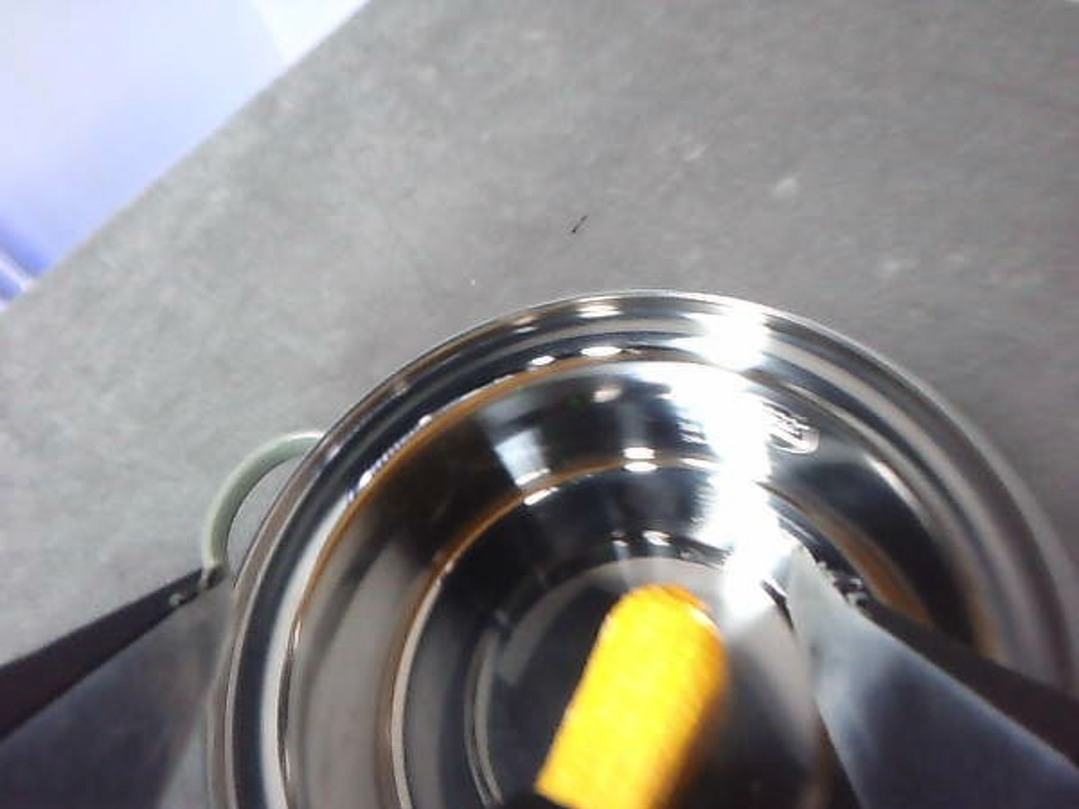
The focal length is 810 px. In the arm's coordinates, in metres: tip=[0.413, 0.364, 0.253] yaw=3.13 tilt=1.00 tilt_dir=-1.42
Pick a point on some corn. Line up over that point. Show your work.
Corn: pixel (639, 720)
Spot straight below the gripper: (620, 774)
Offset right in the image ≈ 0.008 m
Offset up in the image ≈ 0.015 m
Image right, in the arm's axes = (cos(yaw), sin(yaw)) = (cos(3.13), sin(3.13)) = (-1.000, 0.012)
Image up, in the arm's axes = (-sin(yaw), cos(yaw)) = (-0.012, -1.000)
Move = offset right × image right + offset up × image up = 0.008 × (-1.000, 0.012) + 0.015 × (-0.012, -1.000) = (-0.008, -0.015) m
Goal = tip + move = (0.413, 0.364) + (-0.008, -0.015) = (0.405, 0.349) m
Length of the move = √((-0.008)² + (-0.015)²) = 0.017 m
Lined up already (within 0.02 m)? 0.017 < 0.02, so yes
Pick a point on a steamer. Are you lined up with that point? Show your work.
Steamer: pixel (396, 538)
Spot straight below the gripper: (620, 774)
Offset right in the image ≈ -0.076 m
Offset up in the image ≈ 0.082 m
Image right, in the arm's axes = (cos(yaw), sin(yaw)) = (cos(3.13), sin(3.13)) = (-1.000, 0.012)
Image up, in the arm's axes = (-sin(yaw), cos(yaw)) = (-0.012, -1.000)
Move = offset right × image right + offset up × image up = -0.076 × (-1.000, 0.012) + 0.082 × (-0.012, -1.000) = (0.075, -0.083) m
Goal = tip + move = (0.413, 0.364) + (0.075, -0.083) = (0.488, 0.281) m
Length of the move = √(0.075² + (-0.083)²) = 0.112 m
Lined up (within 0.02 m)? 0.112 ≥ 0.02, so no
